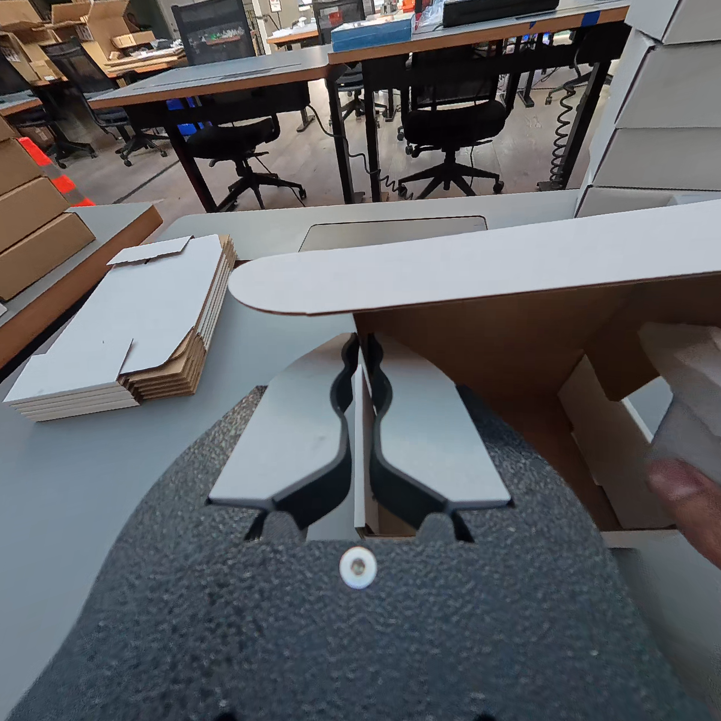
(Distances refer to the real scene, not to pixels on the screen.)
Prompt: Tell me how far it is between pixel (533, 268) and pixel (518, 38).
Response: 171 cm

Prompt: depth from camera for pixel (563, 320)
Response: 15 cm

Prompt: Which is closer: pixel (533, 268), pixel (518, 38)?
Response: Pixel (533, 268)

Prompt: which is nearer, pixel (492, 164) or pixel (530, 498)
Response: Pixel (530, 498)

